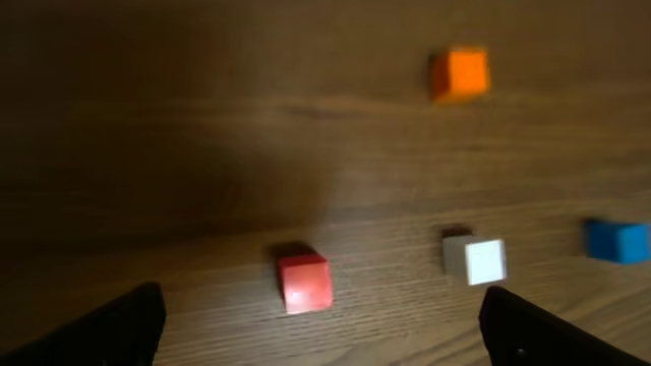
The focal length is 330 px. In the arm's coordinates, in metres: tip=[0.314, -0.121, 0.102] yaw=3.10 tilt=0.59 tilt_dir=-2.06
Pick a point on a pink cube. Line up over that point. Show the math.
Pink cube: pixel (304, 282)
Spot straight below the gripper: (280, 250)
Gap right in the image ≈ 0.011 m
Gap up in the image ≈ -0.014 m
Image right, in the arm's axes = (cos(yaw), sin(yaw)) = (cos(3.10), sin(3.10)) = (-0.999, 0.042)
Image up, in the arm's axes = (-sin(yaw), cos(yaw)) = (-0.042, -0.999)
Move = gap right * image right + gap up * image up = 0.011 * (-0.999, 0.042) + (-0.014) * (-0.042, -0.999) = (-0.010, 0.014) m
Goal = tip + move = (0.314, -0.121) + (-0.010, 0.014) = (0.304, -0.107) m
Distance to move = sqrt((-0.010)^2 + 0.014^2) = 0.017 m
Lined up before the move (within 0.02 m)? 0.017 < 0.02, so yes
